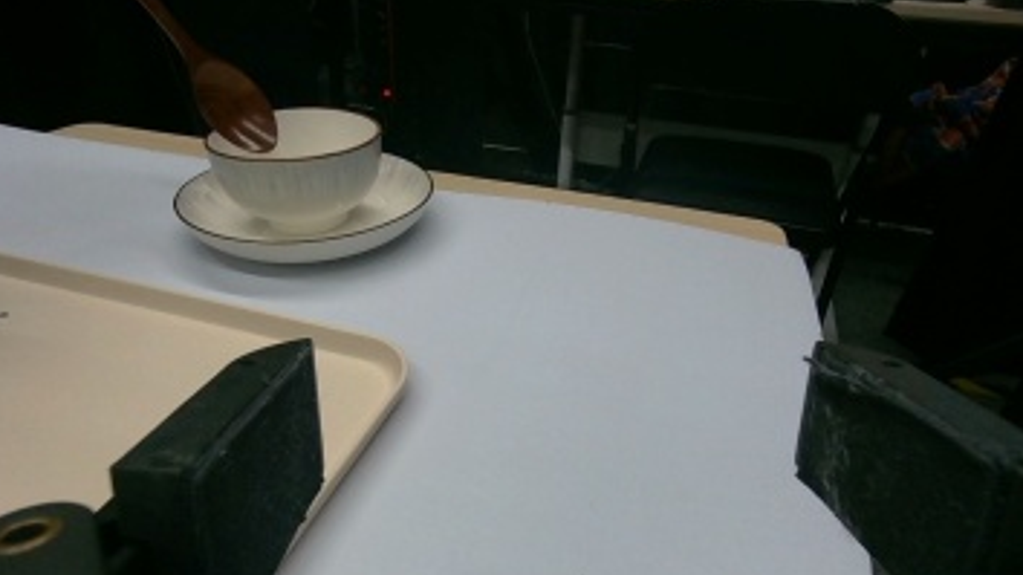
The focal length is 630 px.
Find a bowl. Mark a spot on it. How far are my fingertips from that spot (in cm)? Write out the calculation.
Where the fingertips would meet: at (557, 370), depth ≈ 11.2 cm
Bowl: at (299, 183), depth ≈ 39.5 cm
Forward = object depth − fingertip depth = 39.5 − 11.2 = 28.3 cm
Right of the fingertips ≈ -14.0 cm
Down from the fingertips ≈ -10.1 cm
Straight-line distance = √(forward² + right² + down²) = √(28.3² + (-14.0)² + (-10.1)²) = 33.1 cm
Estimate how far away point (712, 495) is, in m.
0.269
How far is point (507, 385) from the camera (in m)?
0.325
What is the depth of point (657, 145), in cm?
137.7
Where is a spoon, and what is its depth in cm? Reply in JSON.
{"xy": [235, 105], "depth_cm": 40.8}
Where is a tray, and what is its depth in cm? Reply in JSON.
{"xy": [56, 356], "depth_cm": 32.8}
